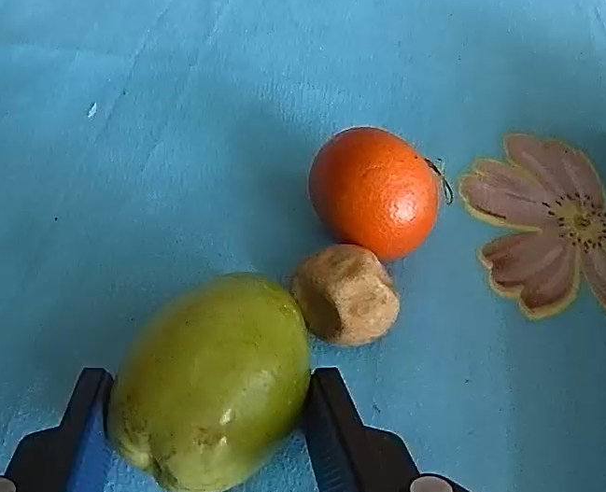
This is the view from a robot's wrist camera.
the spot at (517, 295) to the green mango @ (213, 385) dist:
4 in
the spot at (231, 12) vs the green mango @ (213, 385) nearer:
the green mango @ (213, 385)
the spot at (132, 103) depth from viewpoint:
7 in
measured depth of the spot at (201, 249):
6 in
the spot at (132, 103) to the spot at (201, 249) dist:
3 in
